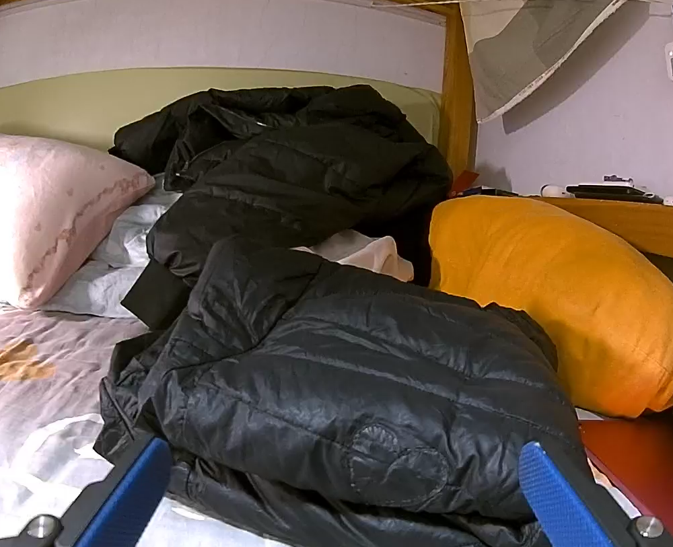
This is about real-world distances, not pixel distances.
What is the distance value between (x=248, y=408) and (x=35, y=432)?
23.4 centimetres

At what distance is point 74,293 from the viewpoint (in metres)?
0.589

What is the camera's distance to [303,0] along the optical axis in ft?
3.308

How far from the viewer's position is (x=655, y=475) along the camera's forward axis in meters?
0.229

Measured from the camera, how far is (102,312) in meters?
0.585

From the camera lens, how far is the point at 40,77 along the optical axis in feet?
2.821

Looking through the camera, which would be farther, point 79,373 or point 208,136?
point 208,136

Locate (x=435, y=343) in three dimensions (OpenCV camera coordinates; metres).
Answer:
(0.057, 0.040, 0.233)

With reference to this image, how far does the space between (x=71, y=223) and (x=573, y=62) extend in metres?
1.032

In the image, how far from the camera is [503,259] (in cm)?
50.4

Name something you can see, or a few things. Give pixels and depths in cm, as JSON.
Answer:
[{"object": "red laptop", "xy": [665, 483], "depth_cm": 21.6}, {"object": "folded black puffer jacket", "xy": [350, 402], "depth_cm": 17.7}, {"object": "orange pillow", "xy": [558, 295], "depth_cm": 38.7}]

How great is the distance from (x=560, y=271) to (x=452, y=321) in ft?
0.716

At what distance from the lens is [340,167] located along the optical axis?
68.7 cm

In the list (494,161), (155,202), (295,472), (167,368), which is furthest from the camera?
(494,161)

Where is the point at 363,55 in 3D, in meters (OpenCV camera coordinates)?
(0.074, -0.631, 1.075)

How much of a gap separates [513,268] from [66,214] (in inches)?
28.08

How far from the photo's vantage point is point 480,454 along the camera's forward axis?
154 millimetres

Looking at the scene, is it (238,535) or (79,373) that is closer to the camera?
(238,535)
